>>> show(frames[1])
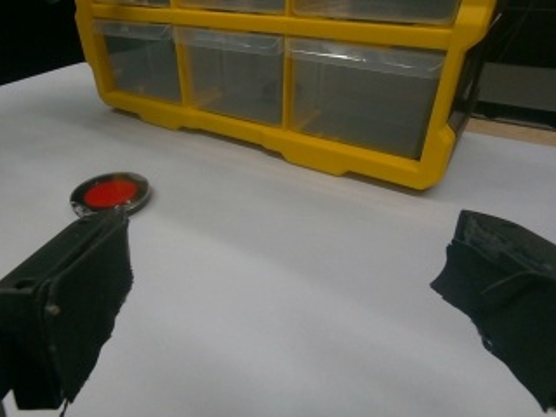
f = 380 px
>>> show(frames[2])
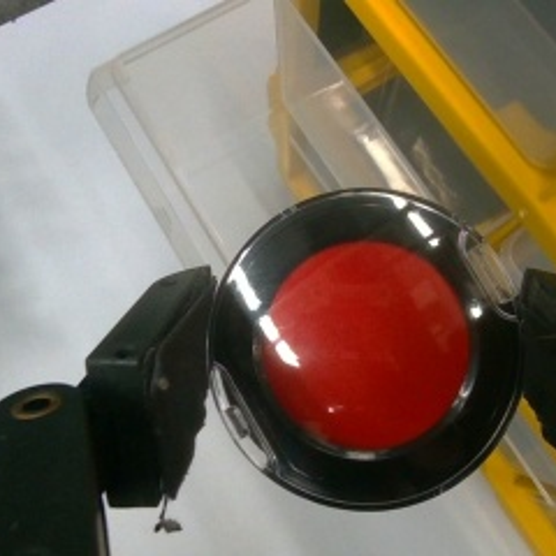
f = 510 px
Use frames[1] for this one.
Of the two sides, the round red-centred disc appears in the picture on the left.
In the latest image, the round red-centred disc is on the right.
